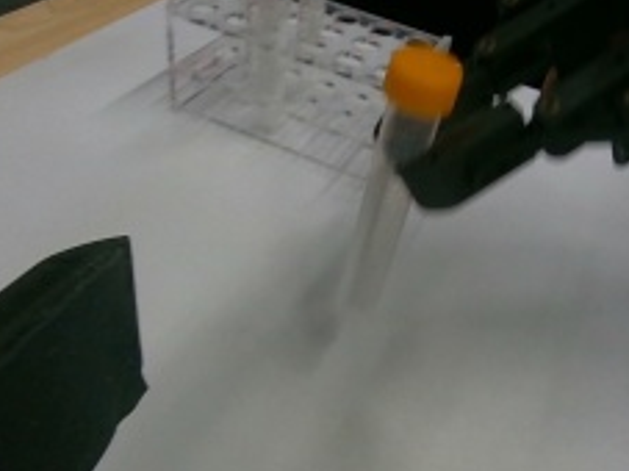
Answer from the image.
[request] From where this photo was taken, how far away is the orange cap at 422,78 in inches? A rough figure will do.
[reply] Around 6 in
